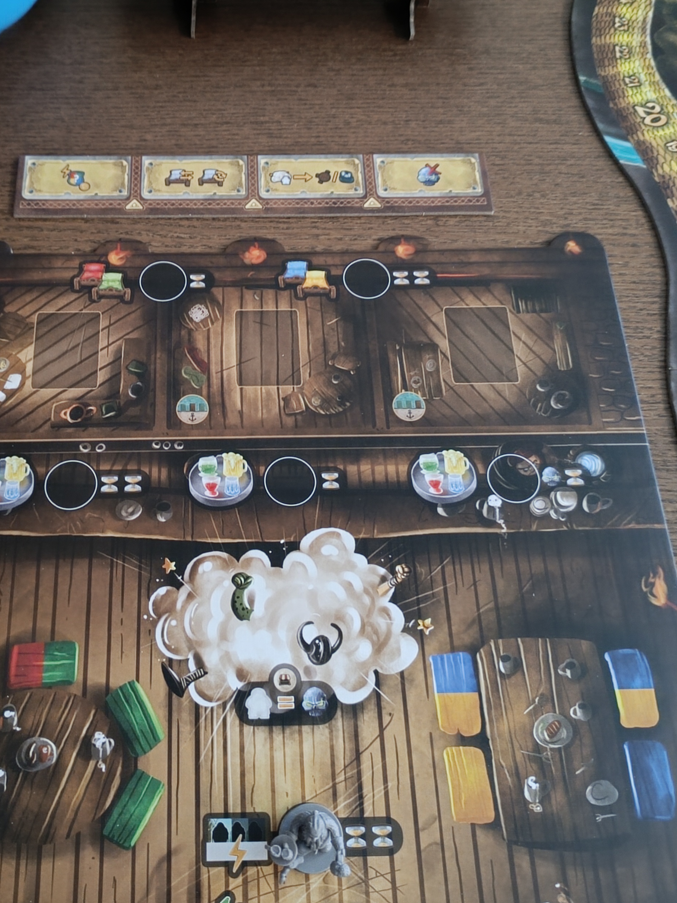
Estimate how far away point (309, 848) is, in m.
0.29
